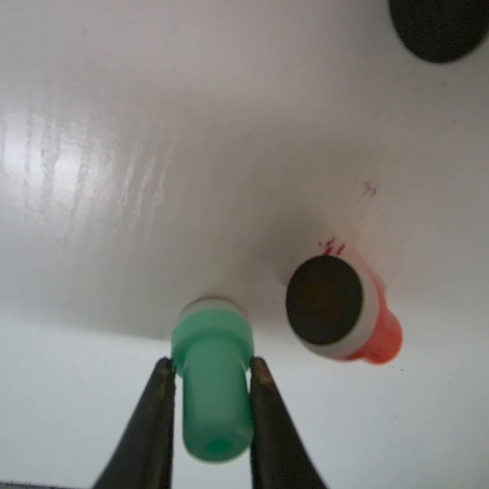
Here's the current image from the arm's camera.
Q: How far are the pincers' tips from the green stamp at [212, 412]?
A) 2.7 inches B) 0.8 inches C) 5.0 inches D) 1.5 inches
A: B)
